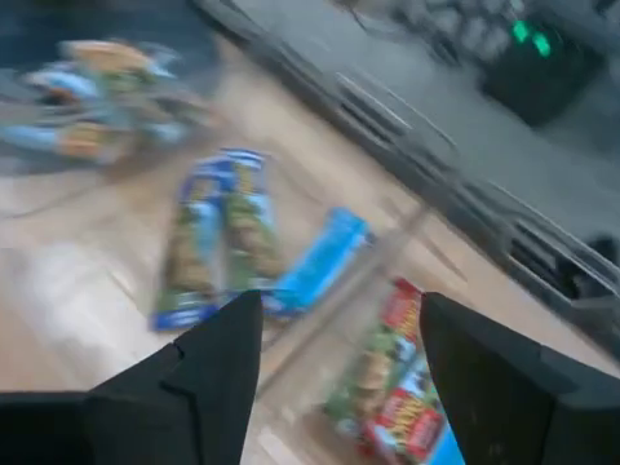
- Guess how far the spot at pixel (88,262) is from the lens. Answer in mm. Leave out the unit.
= 269
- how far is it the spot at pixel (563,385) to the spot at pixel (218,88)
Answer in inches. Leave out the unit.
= 16.6
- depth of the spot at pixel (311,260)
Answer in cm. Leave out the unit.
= 29.5
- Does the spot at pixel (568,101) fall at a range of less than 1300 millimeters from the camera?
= no
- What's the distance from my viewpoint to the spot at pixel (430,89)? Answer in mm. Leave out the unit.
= 2604
